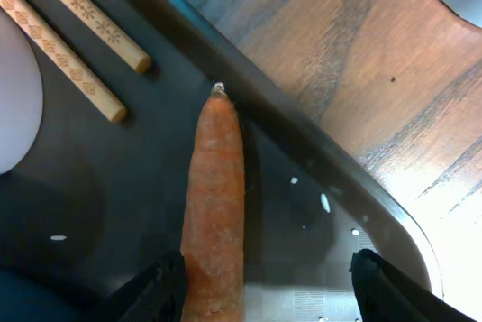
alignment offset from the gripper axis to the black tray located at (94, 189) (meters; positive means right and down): (-0.07, -0.01)
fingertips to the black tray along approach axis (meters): 0.03
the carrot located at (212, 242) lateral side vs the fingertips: left
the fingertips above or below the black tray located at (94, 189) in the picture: below
